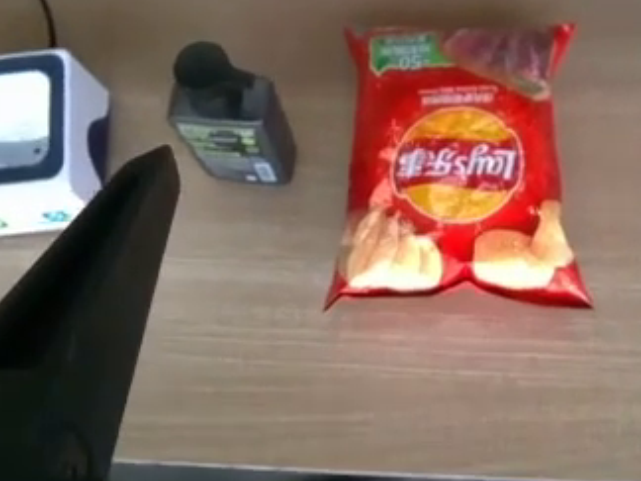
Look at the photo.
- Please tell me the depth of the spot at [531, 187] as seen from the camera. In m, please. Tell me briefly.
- Relative to the camera, the spot at [531, 187] sits at a depth of 0.395 meters.
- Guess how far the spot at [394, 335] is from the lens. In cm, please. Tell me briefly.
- From the lens, the spot at [394, 335] is about 44.6 centimeters away.
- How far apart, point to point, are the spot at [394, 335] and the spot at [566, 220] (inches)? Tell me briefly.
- The distance separating the spot at [394, 335] and the spot at [566, 220] is roughly 5.9 inches.
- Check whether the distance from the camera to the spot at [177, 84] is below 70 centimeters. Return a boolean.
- True
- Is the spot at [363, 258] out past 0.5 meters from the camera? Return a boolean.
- False
